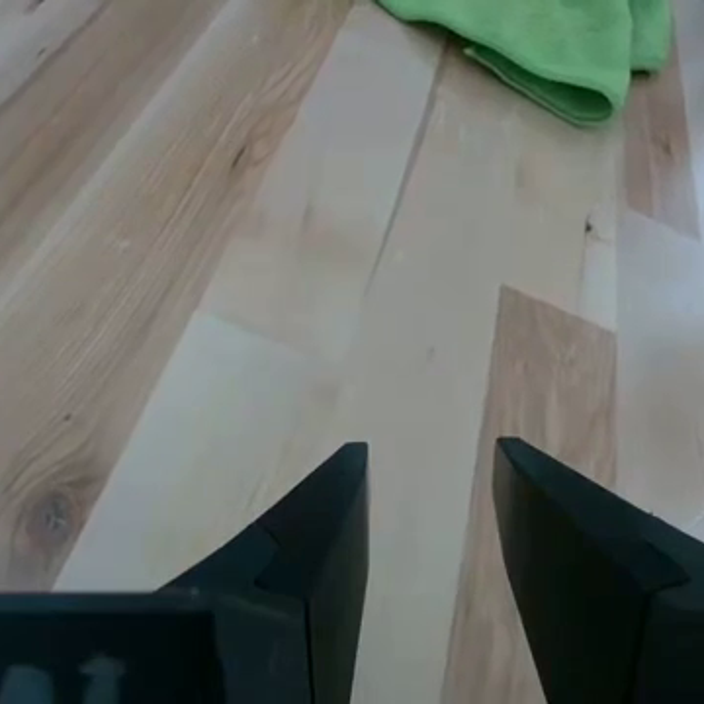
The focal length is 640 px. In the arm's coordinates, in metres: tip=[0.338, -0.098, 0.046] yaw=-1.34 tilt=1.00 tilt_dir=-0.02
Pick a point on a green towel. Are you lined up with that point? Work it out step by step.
Green towel: at (566, 47)
Going straight down, the gripper lands at: (334, 556)
Error right in the picture ≈ 0.094 m
Error up in the picture ≈ 0.235 m
Picture right, in the arm's axes = (cos(yaw), sin(yaw)) = (cos(-1.34), sin(-1.34)) = (0.229, -0.973)
Picture up, in the arm's axes = (-sin(yaw), cos(yaw)) = (0.973, 0.229)
Move = error right × picture right + error up × picture up = 0.094 × (0.229, -0.973) + 0.235 × (0.973, 0.229) = (0.250, -0.038) m
Goal = tip + move = (0.338, -0.098) + (0.250, -0.038) = (0.588, -0.136) m
Distance to move = √(0.250² + (-0.038)²) = 0.253 m
Lined up (within 0.02 m)? 0.253 ≥ 0.02, so no
